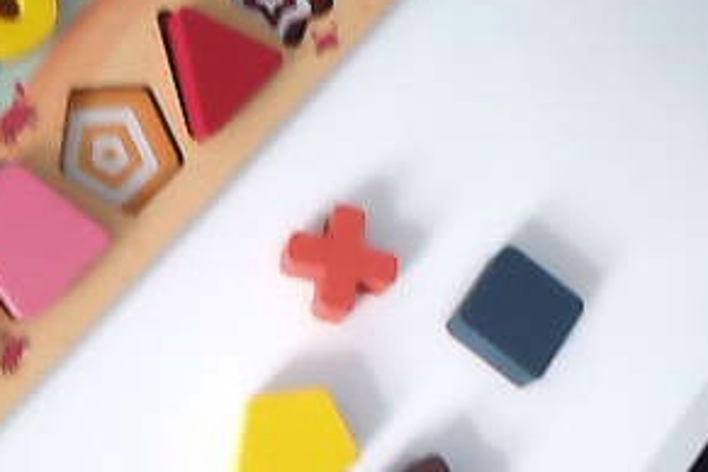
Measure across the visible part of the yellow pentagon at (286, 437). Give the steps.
Actual size ≈ 3.0 cm
Opposite edges: (244, 431), (355, 448)
Apparent size = √((355 - 244)² + (448 - 431)²) = 112 px
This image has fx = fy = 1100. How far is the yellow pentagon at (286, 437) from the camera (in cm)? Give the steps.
Depth = focal length · actual size / apparent size = 1100 · 3.0 / 112 = 29.5 cm
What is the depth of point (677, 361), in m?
0.343
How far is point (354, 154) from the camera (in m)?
0.323
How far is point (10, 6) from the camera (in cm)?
27.8
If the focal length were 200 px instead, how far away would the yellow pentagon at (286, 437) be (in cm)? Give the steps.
Depth = focal length · actual size / apparent size = 200 · 3.0 / 112 = 5.4 cm
